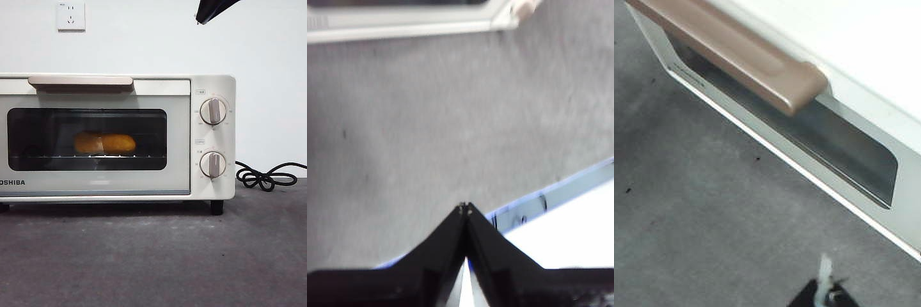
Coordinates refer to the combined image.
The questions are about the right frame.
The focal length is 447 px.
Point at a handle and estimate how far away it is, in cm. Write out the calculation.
Position in the image: (722, 38)
Opposite edges: (706, 58), (733, 18)
Size in pixels = sqrt((733 - 706)^2 + (58 - 18)^2) = 48 px
Physical size: about 2.5 cm
Distance from the camera = focal length * physical size / size in pixels = 447 * 2.5 / 48 = 23.3 cm
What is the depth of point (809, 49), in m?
0.217
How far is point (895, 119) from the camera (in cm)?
21.0
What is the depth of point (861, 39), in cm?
21.4
